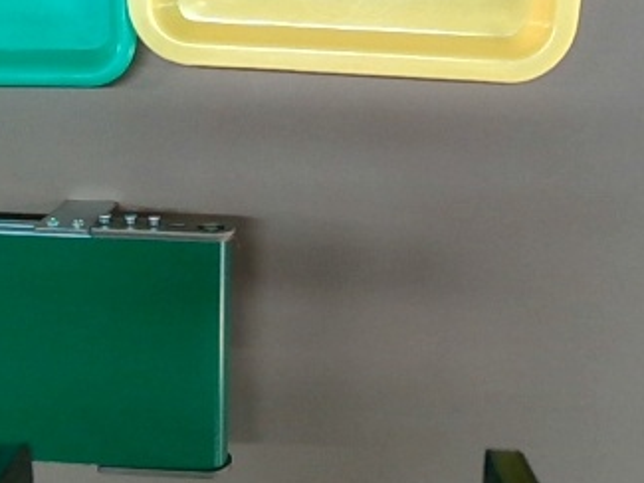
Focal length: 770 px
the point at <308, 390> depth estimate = 54.8 cm
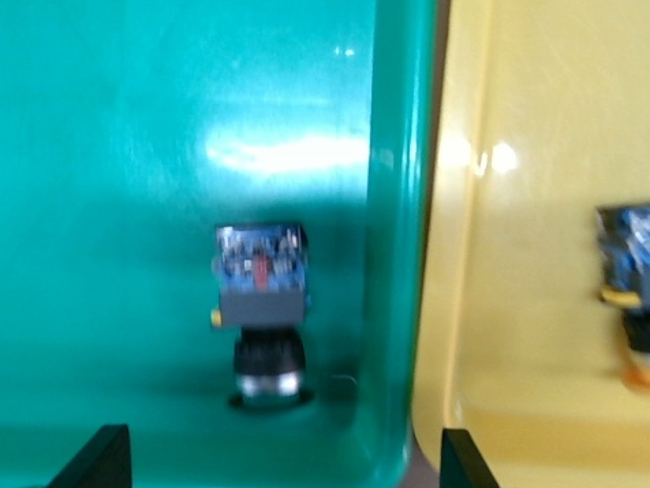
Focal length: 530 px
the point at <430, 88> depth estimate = 20.2 cm
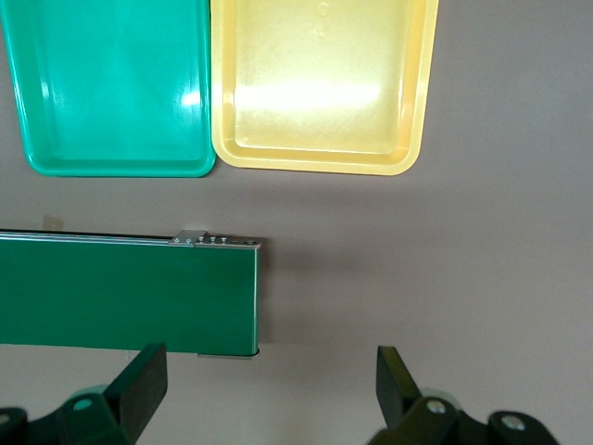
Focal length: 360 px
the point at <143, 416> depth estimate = 12.7 cm
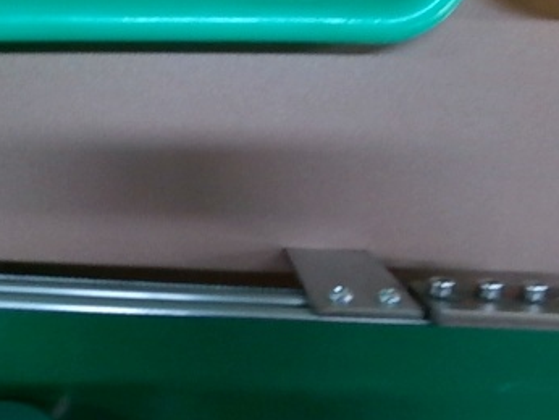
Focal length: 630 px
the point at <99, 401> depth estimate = 18.5 cm
